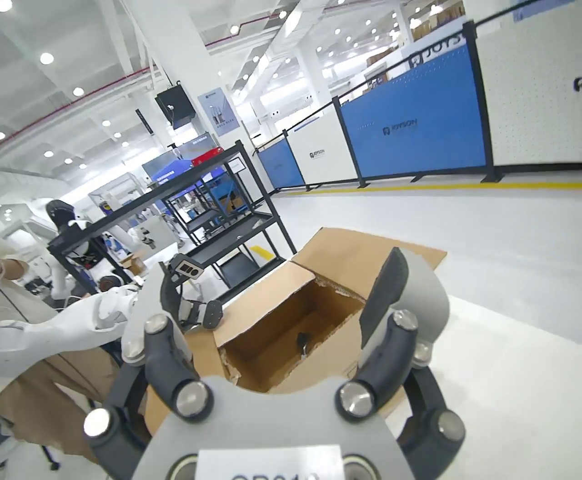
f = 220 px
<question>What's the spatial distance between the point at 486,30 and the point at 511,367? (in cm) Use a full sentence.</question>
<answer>The vector from the point at 486,30 to the point at 511,367 has a length of 214.1 cm.</answer>
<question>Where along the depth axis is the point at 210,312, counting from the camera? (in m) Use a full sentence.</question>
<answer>The camera is separated from the point at 210,312 by 0.443 m.</answer>
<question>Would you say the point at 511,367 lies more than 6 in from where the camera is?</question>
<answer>yes</answer>
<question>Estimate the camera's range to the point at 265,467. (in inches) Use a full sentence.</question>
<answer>The estimated depth of the point at 265,467 from the camera is 1.8 in.</answer>
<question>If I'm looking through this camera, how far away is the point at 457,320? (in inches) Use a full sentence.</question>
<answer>The distance from the camera to the point at 457,320 is 15.3 in.</answer>
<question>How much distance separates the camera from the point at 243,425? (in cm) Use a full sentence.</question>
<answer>The distance between the lens and the point at 243,425 is 5.4 cm.</answer>
